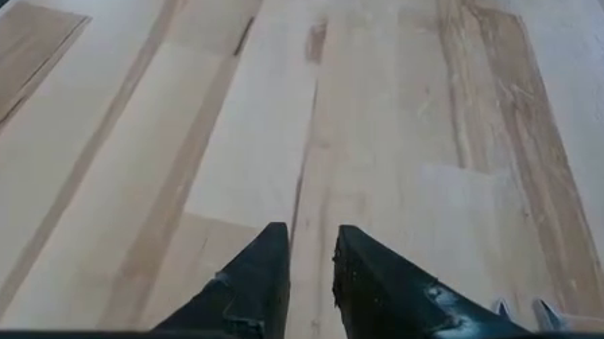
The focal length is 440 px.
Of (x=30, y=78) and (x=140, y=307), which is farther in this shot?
(x=30, y=78)

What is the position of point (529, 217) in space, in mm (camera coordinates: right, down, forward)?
(102, 22, 204)

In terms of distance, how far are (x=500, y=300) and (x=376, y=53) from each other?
0.154 metres

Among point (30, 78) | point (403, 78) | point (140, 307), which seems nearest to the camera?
point (140, 307)

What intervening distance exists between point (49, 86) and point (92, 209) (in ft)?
0.253

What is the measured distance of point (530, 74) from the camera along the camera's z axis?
276 millimetres

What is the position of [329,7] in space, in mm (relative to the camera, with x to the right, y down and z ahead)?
(17, -106, 286)

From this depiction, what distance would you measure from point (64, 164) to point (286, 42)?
5.53 inches

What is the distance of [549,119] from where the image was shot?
0.252 metres

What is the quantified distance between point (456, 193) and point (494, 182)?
0.89 inches

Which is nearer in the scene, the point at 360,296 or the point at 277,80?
the point at 360,296

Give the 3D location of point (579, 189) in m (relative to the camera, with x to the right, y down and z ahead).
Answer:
(0.134, 0.010, 0.221)

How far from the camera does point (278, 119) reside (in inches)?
8.48

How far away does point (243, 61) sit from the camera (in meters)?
0.238

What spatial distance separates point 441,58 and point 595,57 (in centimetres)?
11.4

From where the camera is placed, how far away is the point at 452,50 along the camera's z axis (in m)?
0.279

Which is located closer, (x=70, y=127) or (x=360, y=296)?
(x=360, y=296)

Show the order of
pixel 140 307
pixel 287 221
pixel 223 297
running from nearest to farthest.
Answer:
1. pixel 223 297
2. pixel 140 307
3. pixel 287 221

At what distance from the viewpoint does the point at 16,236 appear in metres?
0.153

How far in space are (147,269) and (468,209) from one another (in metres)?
0.140

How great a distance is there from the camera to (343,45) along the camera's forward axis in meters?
0.263

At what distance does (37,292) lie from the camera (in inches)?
5.60

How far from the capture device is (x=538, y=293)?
17.9 centimetres
